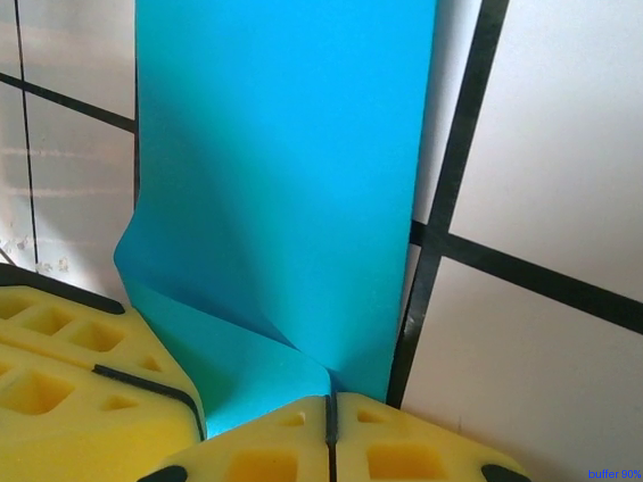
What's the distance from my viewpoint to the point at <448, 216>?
2.8 in
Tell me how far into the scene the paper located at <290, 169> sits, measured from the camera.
3.7 in
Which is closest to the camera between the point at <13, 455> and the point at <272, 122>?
the point at <13, 455>
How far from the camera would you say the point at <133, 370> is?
3.7 in
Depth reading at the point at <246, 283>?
4.3 in
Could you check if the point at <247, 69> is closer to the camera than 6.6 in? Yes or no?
yes
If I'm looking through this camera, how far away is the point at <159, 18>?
4.6 in
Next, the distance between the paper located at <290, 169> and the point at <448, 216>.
1.4 in
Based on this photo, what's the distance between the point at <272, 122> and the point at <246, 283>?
1.5 in
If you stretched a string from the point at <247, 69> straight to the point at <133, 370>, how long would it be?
2.7 in
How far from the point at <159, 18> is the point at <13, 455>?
4.0 in
